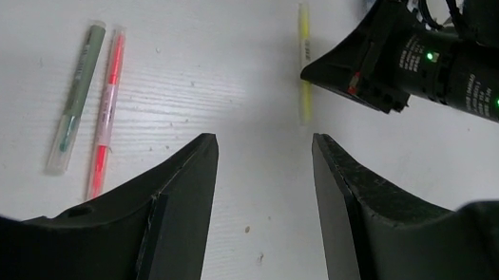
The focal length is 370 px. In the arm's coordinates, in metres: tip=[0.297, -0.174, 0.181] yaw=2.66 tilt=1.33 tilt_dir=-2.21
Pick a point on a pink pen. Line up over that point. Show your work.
Pink pen: at (116, 59)
Going straight down, the gripper lands at: (149, 195)
Error right in the image ≈ -0.041 m
Error up in the image ≈ 0.104 m
Image right, in the arm's axes = (cos(yaw), sin(yaw)) = (cos(2.66), sin(2.66)) = (-0.886, 0.463)
Image up, in the arm's axes = (-sin(yaw), cos(yaw)) = (-0.463, -0.886)
Move = error right × image right + error up × image up = -0.041 × (-0.886, 0.463) + 0.104 × (-0.463, -0.886) = (-0.012, -0.111) m
New position = tip + move = (0.297, -0.174) + (-0.012, -0.111) = (0.285, -0.285) m
Length of the move = √((-0.012)² + (-0.111)²) = 0.112 m
Lined up before the move (within 0.02 m)? 0.112 ≥ 0.02, so no
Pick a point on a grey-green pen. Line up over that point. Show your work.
Grey-green pen: at (84, 71)
Going straight down, the gripper lands at: (149, 195)
Error right in the image ≈ -0.062 m
Error up in the image ≈ 0.087 m
Image right, in the arm's axes = (cos(yaw), sin(yaw)) = (cos(2.66), sin(2.66)) = (-0.886, 0.463)
Image up, in the arm's axes = (-sin(yaw), cos(yaw)) = (-0.463, -0.886)
Move = error right × image right + error up × image up = -0.062 × (-0.886, 0.463) + 0.087 × (-0.463, -0.886) = (0.015, -0.106) m
New position = tip + move = (0.297, -0.174) + (0.015, -0.106) = (0.312, -0.280) m
Length of the move = √(0.015² + (-0.106)²) = 0.107 m
Lined up before the move (within 0.02 m)? 0.107 ≥ 0.02, so no
